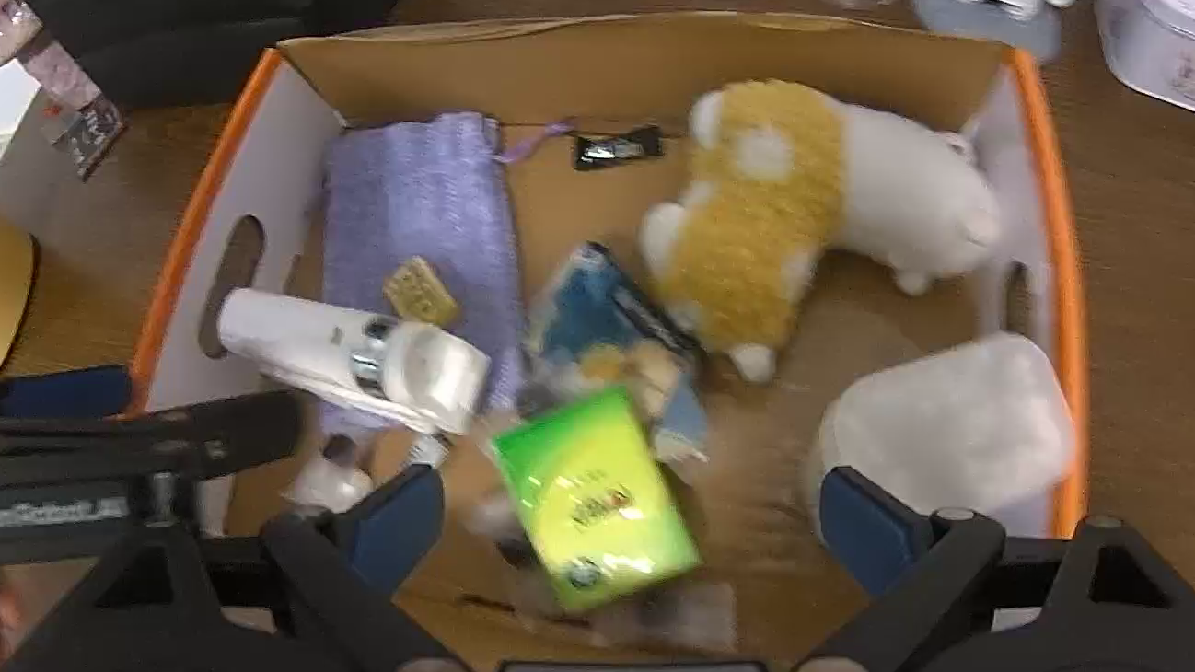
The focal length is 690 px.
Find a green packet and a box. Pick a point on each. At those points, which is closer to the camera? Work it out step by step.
Green packet: at (595, 504), depth ~ 21.7 cm
Box: at (610, 73), depth ~ 27.3 cm
Compare the depths: 21.7 < 27.3
Closer: green packet
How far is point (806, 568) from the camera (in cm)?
22.3
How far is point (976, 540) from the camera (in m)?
0.081
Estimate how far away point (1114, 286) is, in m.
0.242
